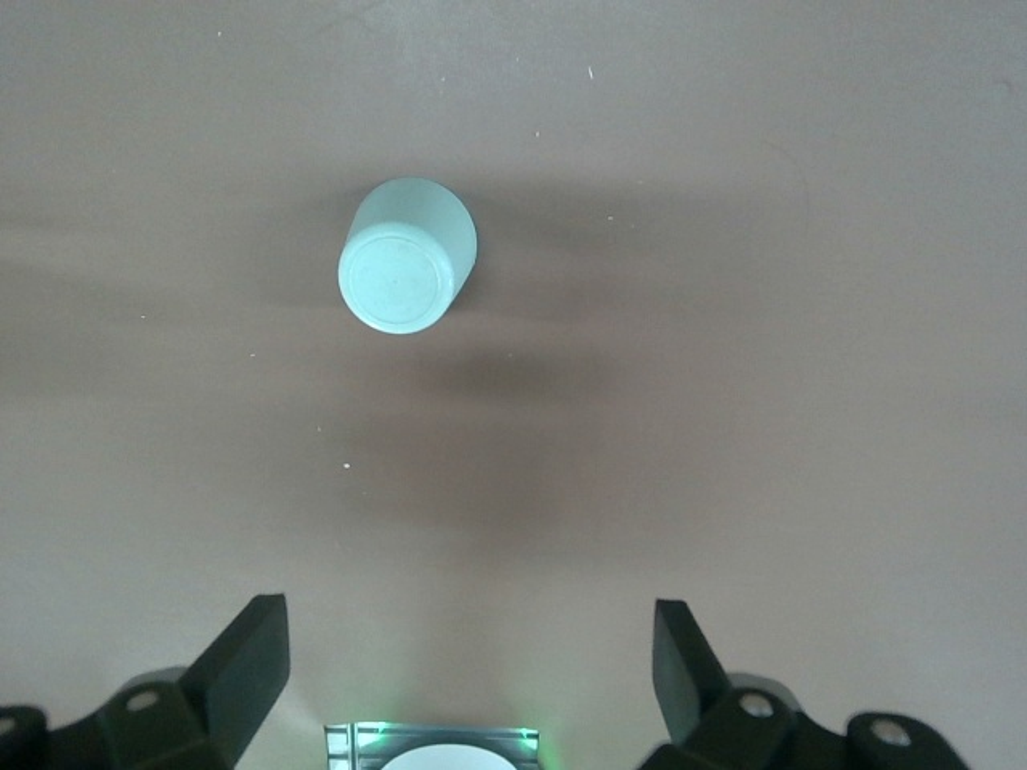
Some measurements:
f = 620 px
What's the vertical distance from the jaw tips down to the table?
10.1in
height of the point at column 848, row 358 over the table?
0.0in
